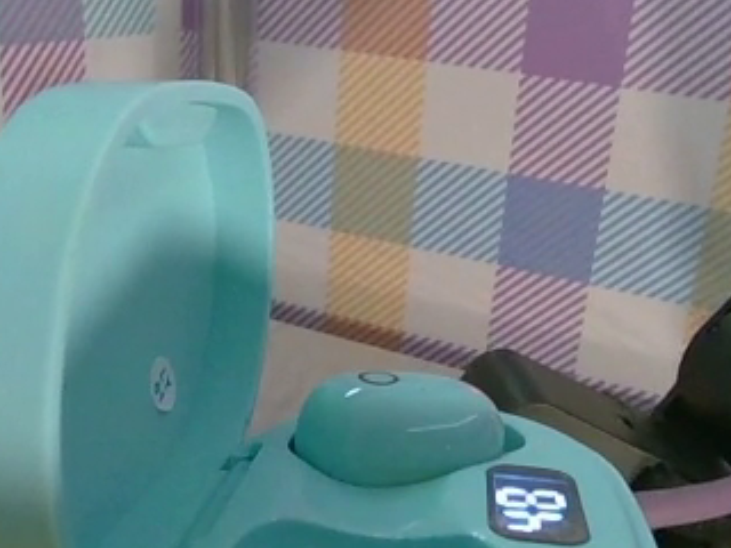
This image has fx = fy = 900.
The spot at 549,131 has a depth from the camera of 77.9 centimetres.
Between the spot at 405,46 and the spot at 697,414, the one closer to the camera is the spot at 697,414.
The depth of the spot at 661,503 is 23.6 centimetres.
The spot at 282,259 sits 93.9 centimetres from the camera.
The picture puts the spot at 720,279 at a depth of 74.6 centimetres.
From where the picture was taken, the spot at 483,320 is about 85.7 centimetres away.
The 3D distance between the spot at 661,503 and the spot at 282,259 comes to 72.6 centimetres.
